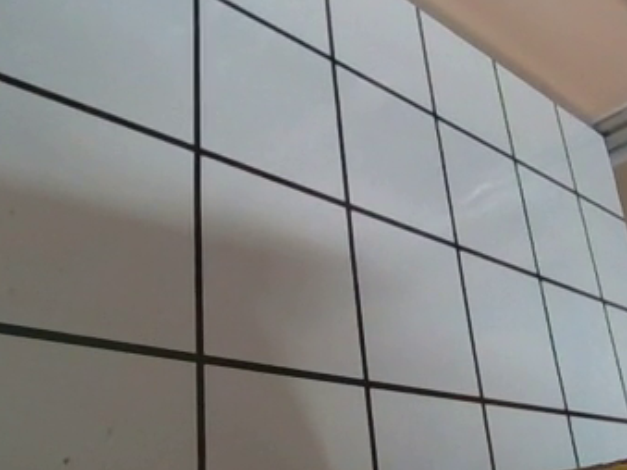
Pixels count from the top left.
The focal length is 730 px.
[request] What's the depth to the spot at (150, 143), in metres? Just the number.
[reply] 0.326
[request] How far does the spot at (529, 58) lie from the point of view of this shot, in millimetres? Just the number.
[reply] 668
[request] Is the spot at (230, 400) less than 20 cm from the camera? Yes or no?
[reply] No.
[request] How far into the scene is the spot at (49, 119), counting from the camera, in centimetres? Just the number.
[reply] 29.5
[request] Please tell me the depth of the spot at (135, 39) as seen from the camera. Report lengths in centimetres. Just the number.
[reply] 34.2
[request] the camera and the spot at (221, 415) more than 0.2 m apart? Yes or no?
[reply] Yes.
